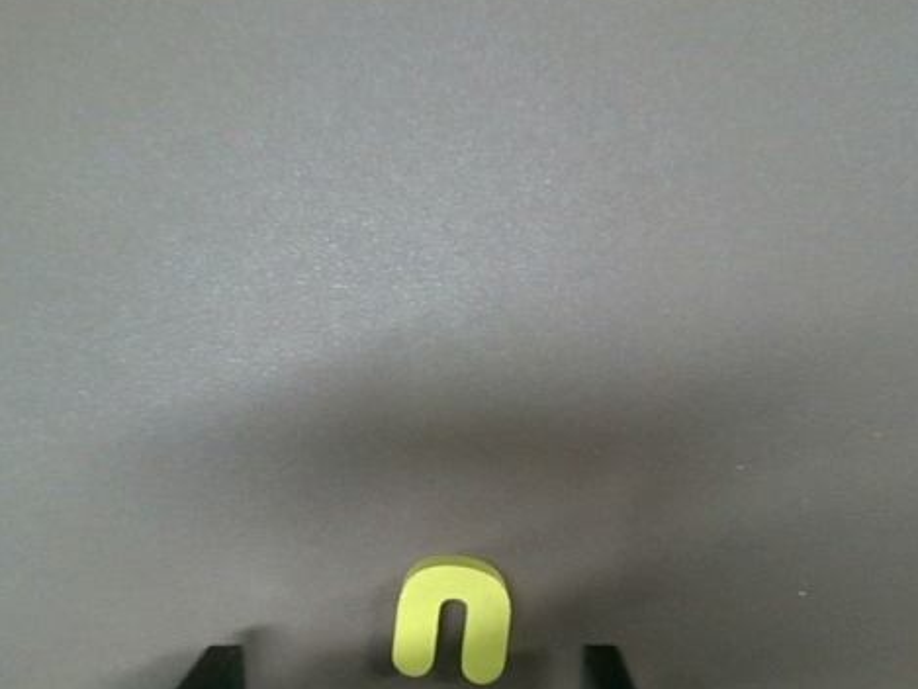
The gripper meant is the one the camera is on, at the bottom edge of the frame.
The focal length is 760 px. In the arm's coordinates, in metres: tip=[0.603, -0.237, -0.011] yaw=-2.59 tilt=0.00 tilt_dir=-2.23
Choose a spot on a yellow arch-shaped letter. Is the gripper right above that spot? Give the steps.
Yellow arch-shaped letter: at (455, 586)
Going straight down, the gripper lands at: (412, 675)
Gap right in the image ≈ 0.010 m
Gap up in the image ≈ 0.022 m
Image right, in the arm's axes = (cos(yaw), sin(yaw)) = (cos(-2.59), sin(-2.59)) = (-0.852, -0.524)
Image up, in the arm's axes = (-sin(yaw), cos(yaw)) = (0.524, -0.852)
Move = gap right × image right + gap up × image up = 0.010 × (-0.852, -0.524) + 0.022 × (0.524, -0.852) = (0.003, -0.024) m
Target = tip + move = (0.603, -0.237) + (0.003, -0.024) = (0.606, -0.261) m
Distance to move = √(0.003² + (-0.024)²) = 0.024 m
Lined up (within 0.02 m)? 0.024 ≥ 0.02, so no
